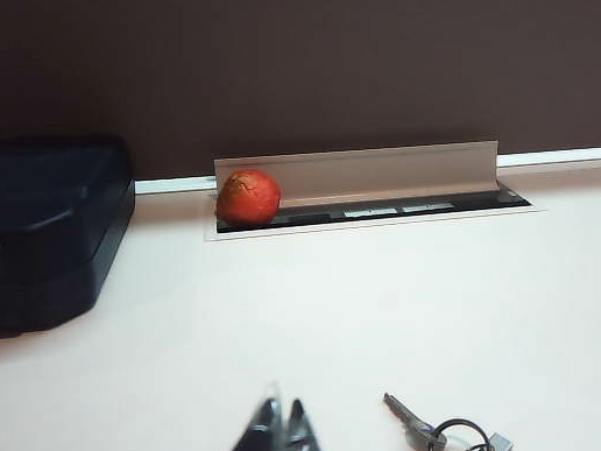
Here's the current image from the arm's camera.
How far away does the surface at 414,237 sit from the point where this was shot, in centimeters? I'd estimate 55.9 centimeters.
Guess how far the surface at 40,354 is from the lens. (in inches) 16.0 inches.
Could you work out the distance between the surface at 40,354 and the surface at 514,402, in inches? The distance is about 13.2 inches.
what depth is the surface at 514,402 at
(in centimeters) Maybe 33.8 centimeters.
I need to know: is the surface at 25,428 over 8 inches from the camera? yes
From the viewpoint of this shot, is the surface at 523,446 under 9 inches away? no
